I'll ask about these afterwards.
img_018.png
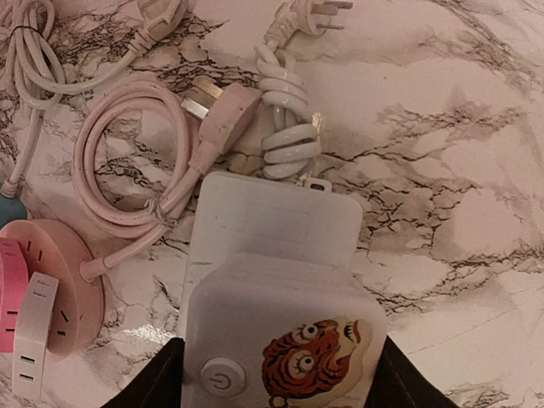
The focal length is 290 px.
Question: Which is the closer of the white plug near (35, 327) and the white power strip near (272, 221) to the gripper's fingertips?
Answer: The white power strip.

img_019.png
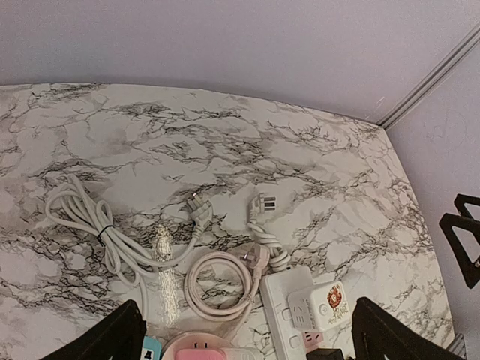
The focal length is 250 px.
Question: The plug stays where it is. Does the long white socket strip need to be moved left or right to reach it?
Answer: Left.

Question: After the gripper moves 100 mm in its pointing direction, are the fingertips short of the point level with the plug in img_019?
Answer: Yes.

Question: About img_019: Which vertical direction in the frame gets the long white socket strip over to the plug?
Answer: Up.

